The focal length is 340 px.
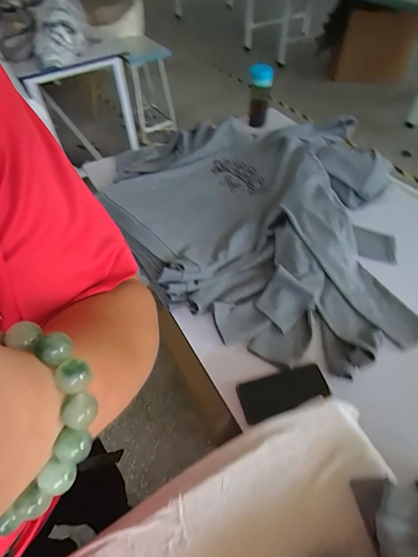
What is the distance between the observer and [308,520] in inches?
16.51

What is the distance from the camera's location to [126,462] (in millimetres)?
1269

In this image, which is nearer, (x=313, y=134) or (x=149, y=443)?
(x=313, y=134)

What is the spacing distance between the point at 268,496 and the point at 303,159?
2.770 ft

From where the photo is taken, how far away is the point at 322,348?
698 mm

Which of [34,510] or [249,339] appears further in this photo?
[249,339]

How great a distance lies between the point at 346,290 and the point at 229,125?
2.156 ft

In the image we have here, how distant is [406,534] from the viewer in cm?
36.4

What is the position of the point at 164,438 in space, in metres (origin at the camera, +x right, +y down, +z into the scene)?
(-0.172, 0.613, 1.297)

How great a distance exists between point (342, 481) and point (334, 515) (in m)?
0.04

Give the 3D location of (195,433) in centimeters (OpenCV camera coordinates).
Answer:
(-5.0, 58.1, 126.5)

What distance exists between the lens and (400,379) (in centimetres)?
104.0

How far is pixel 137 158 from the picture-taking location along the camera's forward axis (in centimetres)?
115.3

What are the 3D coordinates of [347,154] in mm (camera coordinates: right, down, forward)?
(390, -349, 953)

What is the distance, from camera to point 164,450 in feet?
4.20

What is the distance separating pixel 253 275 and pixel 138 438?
0.89 m

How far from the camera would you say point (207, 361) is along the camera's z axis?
26.88 inches

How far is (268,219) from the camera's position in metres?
0.88

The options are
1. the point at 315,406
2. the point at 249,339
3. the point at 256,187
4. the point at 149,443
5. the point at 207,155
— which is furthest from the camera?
the point at 149,443

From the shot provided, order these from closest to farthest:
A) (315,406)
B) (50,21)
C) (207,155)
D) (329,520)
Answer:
1. (329,520)
2. (315,406)
3. (207,155)
4. (50,21)

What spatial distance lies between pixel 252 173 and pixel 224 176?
0.278ft

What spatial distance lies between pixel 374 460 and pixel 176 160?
0.97 m

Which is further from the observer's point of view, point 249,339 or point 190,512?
point 249,339
